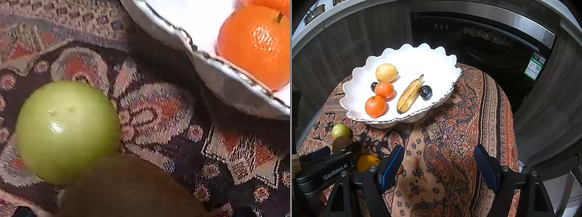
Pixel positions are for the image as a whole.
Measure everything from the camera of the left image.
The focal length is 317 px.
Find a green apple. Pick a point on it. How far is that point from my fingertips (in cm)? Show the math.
Where the fingertips would meet: pixel (132, 210), depth ~ 13.1 cm
Green apple: pixel (68, 131), depth ~ 12.4 cm
Forward = object depth - fingertip depth = 12.4 - 13.1 = -0.7 cm
Right of the fingertips ~ -2.6 cm
Down from the fingertips ~ -3.3 cm
Total distance = sqrt(forward**2 + right**2 + down**2) = sqrt((-0.7)**2 + (-2.6)**2 + (-3.3)**2) = 4.3 cm
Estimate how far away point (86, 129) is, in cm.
12.6
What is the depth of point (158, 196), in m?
0.10
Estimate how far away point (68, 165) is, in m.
0.13
